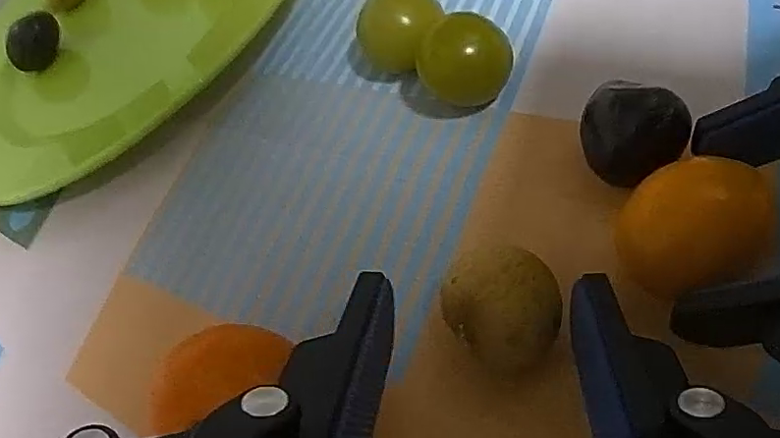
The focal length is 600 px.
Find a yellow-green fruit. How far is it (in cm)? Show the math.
Pixel: (500, 306)
Edges: (461, 253), (546, 354)
Size in pixels = √((546 - 461)² + (354 - 253)²) = 132 px
Actual size ≈ 2.8 cm
Depth = focal length · actual size / size in pixels = 600 · 2.8 / 132 = 12.7 cm
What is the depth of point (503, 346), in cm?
11.7
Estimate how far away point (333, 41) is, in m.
0.21
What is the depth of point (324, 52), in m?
0.21
